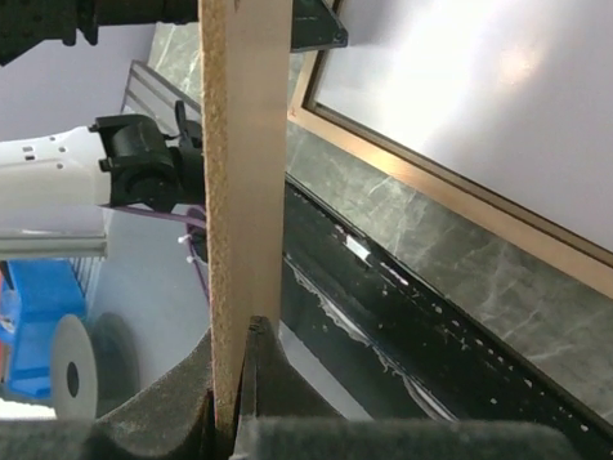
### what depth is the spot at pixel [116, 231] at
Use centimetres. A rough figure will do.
roughly 87 centimetres

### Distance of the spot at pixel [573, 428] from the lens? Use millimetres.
roughly 352 millimetres

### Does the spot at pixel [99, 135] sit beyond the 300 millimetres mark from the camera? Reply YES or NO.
YES

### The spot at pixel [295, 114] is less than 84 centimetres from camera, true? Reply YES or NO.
YES

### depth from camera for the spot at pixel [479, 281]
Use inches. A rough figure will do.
roughly 16 inches

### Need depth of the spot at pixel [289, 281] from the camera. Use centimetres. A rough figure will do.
roughly 55 centimetres

